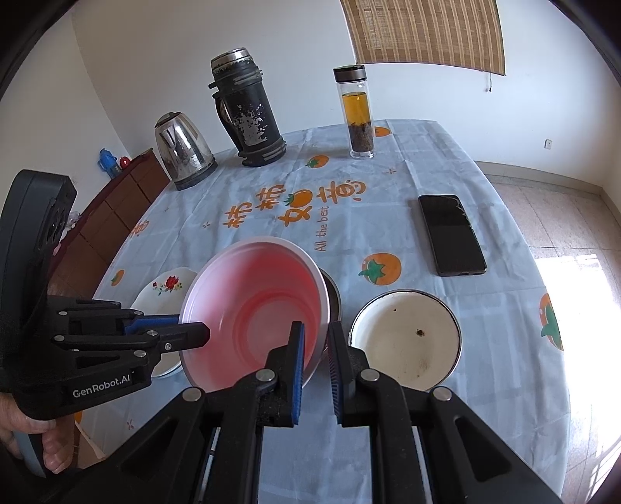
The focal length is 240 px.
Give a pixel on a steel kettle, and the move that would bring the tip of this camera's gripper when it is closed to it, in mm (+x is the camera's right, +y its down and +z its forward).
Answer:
(183, 151), offset (-392, -383, 449)

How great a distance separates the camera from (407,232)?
0.33 m

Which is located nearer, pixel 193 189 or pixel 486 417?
pixel 486 417

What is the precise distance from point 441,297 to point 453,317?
0.229 feet

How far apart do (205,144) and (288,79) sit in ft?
4.10

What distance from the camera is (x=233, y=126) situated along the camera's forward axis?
0.52 metres

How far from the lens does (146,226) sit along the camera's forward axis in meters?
0.57

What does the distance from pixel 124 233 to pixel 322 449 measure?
2399 millimetres

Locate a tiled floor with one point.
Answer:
[563, 217]

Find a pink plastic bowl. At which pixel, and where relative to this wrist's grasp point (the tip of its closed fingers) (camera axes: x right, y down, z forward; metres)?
[256,310], offset (-0.047, -0.001, 0.060)

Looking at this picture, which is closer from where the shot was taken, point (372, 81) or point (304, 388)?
point (304, 388)

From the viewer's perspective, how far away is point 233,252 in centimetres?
16.7

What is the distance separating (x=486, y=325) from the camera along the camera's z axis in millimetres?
218

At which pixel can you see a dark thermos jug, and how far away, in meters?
(248,111), 0.468 meters

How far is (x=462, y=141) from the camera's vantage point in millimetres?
1468

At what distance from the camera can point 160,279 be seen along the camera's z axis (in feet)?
1.10

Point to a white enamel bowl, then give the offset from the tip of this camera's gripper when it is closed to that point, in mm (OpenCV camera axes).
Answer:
(406, 339), offset (101, 44, 110)

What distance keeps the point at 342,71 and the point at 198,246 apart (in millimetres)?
449

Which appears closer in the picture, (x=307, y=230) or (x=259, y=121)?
(x=307, y=230)

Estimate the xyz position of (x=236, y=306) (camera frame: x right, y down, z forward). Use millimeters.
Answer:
(-62, 33, 185)

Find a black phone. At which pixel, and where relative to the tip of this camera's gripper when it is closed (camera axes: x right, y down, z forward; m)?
(450, 235), offset (0.198, -0.082, 0.172)

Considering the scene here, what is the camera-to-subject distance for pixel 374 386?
72 mm

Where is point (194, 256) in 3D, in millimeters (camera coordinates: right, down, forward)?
(-226, -20, 414)
